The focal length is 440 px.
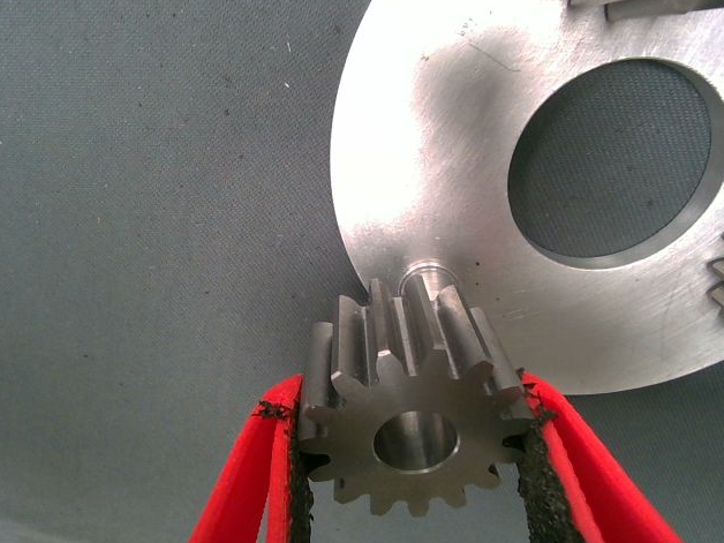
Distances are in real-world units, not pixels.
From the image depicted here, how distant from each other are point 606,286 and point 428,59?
75 mm

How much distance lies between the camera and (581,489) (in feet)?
0.218

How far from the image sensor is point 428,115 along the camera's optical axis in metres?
0.101

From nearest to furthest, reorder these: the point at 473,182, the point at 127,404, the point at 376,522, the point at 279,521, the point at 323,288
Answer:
the point at 279,521
the point at 473,182
the point at 323,288
the point at 127,404
the point at 376,522

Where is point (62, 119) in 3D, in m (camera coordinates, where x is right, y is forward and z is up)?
(-0.078, 0.116, 0.040)

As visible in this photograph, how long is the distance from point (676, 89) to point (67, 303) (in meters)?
0.182

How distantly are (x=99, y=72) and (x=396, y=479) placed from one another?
11.7 cm

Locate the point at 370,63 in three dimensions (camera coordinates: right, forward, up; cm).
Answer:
(0.2, 9.8, 4.6)

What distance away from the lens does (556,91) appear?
102mm

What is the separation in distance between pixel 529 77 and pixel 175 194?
9.5 cm

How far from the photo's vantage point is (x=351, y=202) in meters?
0.112

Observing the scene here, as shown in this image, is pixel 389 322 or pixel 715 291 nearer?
pixel 389 322

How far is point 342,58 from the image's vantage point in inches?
4.09

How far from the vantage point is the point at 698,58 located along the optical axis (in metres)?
0.091

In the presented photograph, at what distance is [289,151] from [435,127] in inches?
1.50

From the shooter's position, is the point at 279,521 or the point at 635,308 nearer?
the point at 279,521

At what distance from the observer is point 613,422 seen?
0.487ft

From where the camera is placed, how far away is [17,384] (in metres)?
0.162

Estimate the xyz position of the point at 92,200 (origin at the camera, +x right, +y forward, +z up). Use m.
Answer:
(-0.077, 0.126, 0.020)

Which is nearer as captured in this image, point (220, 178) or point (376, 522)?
point (220, 178)

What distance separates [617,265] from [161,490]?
189 millimetres

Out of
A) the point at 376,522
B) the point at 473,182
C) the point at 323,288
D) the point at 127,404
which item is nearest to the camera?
the point at 473,182

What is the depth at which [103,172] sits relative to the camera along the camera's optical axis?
0.401ft
